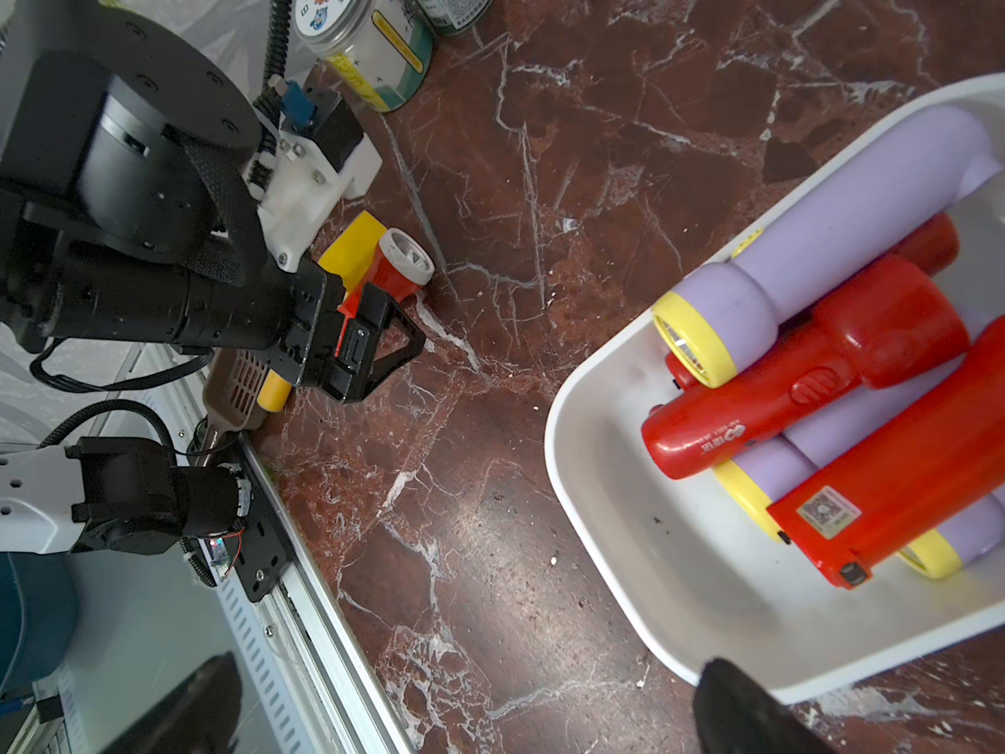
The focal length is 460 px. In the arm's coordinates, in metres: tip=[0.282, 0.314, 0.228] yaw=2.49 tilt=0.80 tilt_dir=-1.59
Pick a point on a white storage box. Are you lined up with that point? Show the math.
White storage box: at (607, 564)
Going straight down, the gripper lands at: (641, 562)
Offset right in the image ≈ -0.009 m
Offset up in the image ≈ 0.002 m
Image right, in the arm's axes = (cos(yaw), sin(yaw)) = (cos(2.49), sin(2.49)) = (-0.795, 0.606)
Image up, in the arm's axes = (-sin(yaw), cos(yaw)) = (-0.606, -0.795)
Move = offset right × image right + offset up × image up = -0.009 × (-0.795, 0.606) + 0.002 × (-0.606, -0.795) = (0.006, -0.007) m
Target = tip + move = (0.282, 0.314) + (0.006, -0.007) = (0.288, 0.307) m
Distance to move = √(0.006² + (-0.007)²) = 0.009 m
Lined up (within 0.02 m)? 0.009 < 0.02, so yes
